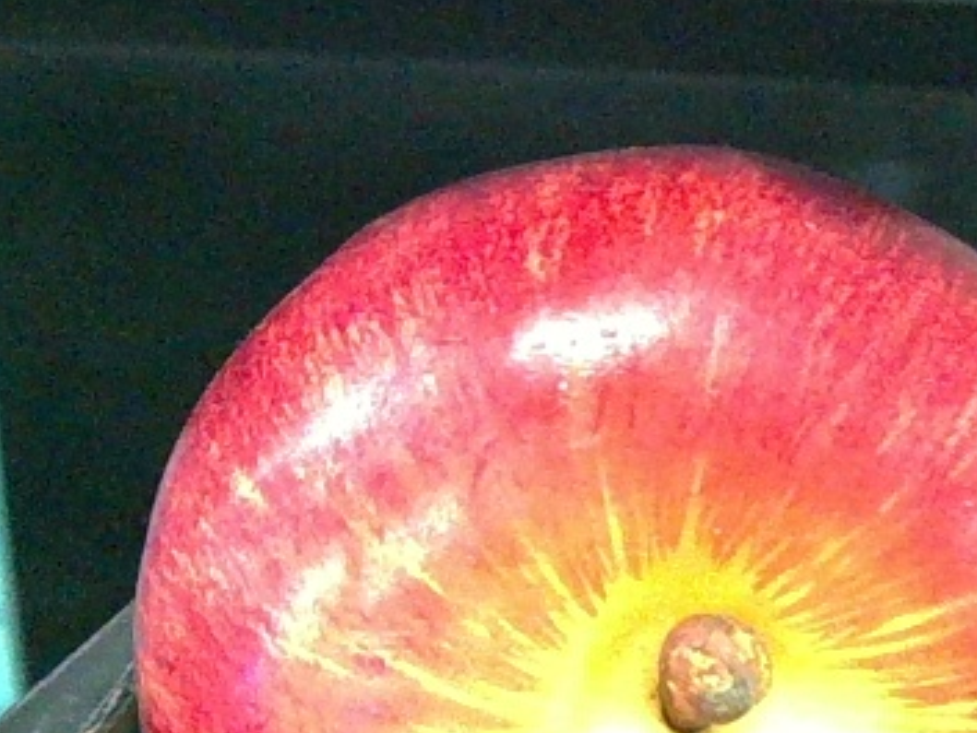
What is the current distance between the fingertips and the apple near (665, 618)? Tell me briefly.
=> The gap from the gripper tips to the apple near (665, 618) is around 1.4 in.
